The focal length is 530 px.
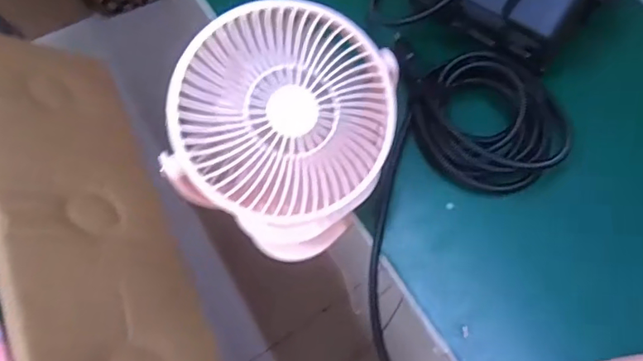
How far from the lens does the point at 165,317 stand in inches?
28.57

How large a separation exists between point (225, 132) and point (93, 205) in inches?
18.16

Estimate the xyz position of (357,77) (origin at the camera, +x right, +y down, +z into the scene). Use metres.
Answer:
(0.028, -0.075, 0.383)

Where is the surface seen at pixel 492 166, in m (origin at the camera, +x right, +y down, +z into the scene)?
(0.145, -0.012, 0.432)

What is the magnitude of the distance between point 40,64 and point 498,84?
0.70 metres

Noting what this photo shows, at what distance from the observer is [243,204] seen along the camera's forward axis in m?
0.37

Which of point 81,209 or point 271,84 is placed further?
point 81,209

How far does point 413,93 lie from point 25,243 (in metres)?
0.46

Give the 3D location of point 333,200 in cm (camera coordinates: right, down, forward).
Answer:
(1.1, 1.3, 38.7)

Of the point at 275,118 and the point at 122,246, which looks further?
the point at 122,246

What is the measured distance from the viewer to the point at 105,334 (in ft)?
2.18

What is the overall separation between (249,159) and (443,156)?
170mm

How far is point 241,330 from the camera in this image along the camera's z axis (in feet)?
3.60

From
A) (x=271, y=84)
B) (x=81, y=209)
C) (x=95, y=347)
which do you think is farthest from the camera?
(x=81, y=209)

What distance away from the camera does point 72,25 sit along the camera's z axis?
154.9cm

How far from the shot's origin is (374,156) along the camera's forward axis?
0.40 meters

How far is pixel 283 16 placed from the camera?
368 mm

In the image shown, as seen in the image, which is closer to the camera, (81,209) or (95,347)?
(95,347)

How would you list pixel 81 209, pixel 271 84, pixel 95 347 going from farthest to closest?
pixel 81 209, pixel 95 347, pixel 271 84

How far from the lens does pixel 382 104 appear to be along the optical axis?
1.289 ft

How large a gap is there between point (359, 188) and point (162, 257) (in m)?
0.47

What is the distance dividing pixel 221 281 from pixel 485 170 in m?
0.76

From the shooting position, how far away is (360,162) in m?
0.39
